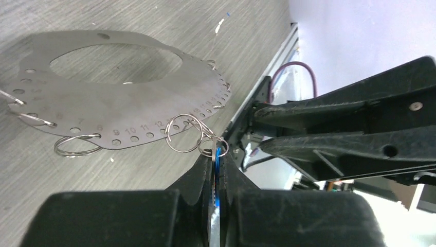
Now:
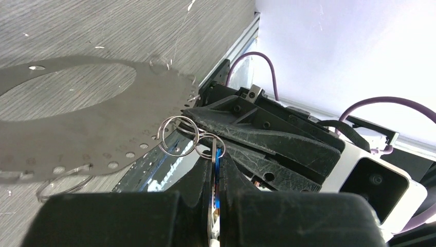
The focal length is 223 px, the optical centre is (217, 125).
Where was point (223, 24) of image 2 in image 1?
[257, 41]
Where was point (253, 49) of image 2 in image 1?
[295, 60]
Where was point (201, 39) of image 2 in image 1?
[235, 59]
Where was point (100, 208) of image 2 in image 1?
on the gripper
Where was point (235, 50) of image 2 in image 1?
[275, 65]
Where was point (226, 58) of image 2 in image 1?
[267, 75]
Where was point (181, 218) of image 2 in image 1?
on the gripper
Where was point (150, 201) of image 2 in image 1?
on the gripper
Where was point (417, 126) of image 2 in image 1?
out of view
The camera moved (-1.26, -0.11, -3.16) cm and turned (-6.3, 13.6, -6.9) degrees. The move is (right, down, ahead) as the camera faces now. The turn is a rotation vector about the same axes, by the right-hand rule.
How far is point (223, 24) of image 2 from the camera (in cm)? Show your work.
Match in image 1: (257, 41)
Lens distortion: small
Without the rotation = (257, 41) rotated by (6.3, -13.6, 6.9) degrees = (216, 16)
Disparity in y = 16 − 24 = -8 px, too small to triangulate
Depth by eye ≈ 44.0 cm
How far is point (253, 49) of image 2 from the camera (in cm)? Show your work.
Match in image 1: (295, 60)
Lens distortion: small
Without the rotation = (295, 60) rotated by (6.3, -13.6, 6.9) degrees = (249, 44)
Disparity in y = 44 − 49 = -5 px, too small to triangulate
Depth by eye ≈ 67.7 cm
